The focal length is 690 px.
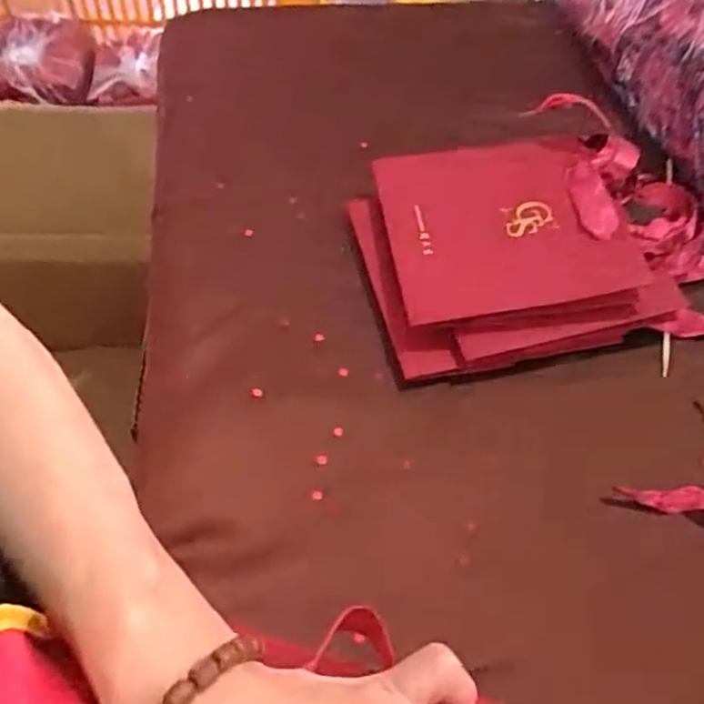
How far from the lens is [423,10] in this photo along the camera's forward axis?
0.64 metres

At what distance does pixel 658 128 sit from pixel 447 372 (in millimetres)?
270

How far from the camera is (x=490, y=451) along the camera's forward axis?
37.8 cm

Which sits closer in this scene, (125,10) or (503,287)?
(503,287)

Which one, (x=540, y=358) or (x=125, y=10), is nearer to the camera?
(x=540, y=358)

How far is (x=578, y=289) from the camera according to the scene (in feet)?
1.27

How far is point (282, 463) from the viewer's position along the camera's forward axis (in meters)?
0.38

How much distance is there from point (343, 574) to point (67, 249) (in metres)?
0.65

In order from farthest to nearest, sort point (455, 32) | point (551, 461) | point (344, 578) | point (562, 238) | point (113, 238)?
point (113, 238)
point (455, 32)
point (562, 238)
point (551, 461)
point (344, 578)

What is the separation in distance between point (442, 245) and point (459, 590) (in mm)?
203

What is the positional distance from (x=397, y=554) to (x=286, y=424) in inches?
3.72

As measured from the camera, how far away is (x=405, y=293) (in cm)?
40.3

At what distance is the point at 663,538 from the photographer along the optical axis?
36.0 cm

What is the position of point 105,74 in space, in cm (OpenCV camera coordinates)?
(-36.1, -40.6, 101.3)

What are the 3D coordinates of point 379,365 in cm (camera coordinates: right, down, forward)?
(1.6, 0.8, 40.2)

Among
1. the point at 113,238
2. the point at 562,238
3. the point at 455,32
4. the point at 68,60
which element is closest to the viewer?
the point at 562,238

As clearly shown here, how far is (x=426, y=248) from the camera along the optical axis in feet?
1.38

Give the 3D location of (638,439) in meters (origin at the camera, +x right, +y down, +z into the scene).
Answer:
(0.162, 0.050, 0.393)

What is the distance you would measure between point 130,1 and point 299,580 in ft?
3.44

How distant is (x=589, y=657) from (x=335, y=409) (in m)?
0.18

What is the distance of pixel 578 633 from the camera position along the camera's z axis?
333 millimetres

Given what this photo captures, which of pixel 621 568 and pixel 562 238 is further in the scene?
pixel 562 238

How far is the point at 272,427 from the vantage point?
387 millimetres
